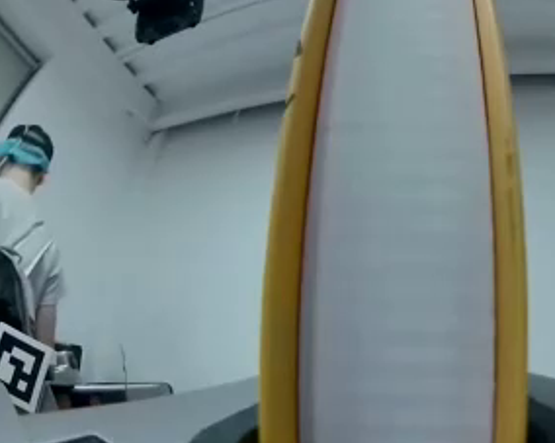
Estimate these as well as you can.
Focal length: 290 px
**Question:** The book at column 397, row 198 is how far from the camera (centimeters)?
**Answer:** 6.1

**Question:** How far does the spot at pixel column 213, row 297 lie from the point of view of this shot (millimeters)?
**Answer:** 1674

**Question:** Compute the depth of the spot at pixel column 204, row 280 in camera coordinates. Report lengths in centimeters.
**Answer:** 175.4

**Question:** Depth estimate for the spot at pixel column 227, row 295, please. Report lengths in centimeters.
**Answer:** 163.6

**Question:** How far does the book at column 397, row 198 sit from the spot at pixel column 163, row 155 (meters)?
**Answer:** 2.636

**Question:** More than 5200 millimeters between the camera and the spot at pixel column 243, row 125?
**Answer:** No

